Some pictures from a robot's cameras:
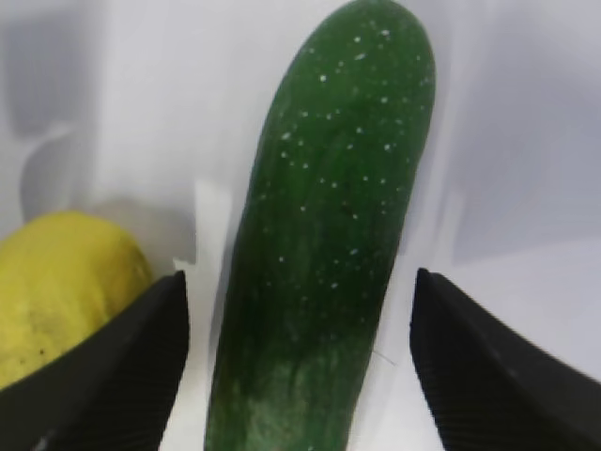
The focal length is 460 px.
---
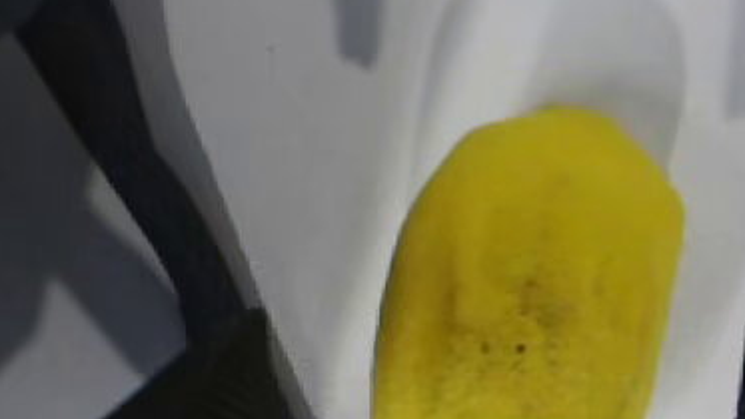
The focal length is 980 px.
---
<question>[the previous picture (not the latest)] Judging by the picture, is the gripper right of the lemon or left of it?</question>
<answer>right</answer>
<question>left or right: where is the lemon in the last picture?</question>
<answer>right</answer>
